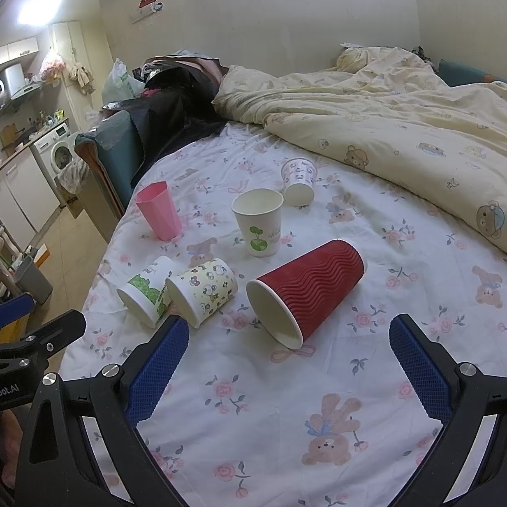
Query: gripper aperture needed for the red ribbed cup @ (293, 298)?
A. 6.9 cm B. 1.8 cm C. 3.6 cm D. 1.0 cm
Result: A
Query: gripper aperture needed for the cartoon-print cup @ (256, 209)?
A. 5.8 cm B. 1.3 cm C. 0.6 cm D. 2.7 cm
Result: A
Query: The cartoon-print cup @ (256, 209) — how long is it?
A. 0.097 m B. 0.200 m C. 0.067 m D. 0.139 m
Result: A
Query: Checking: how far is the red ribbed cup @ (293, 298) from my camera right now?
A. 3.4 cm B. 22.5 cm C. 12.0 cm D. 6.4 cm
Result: B
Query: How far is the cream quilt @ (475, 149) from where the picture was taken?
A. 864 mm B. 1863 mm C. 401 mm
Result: C
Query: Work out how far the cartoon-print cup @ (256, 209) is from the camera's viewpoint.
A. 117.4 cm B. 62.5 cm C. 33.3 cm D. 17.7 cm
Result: C
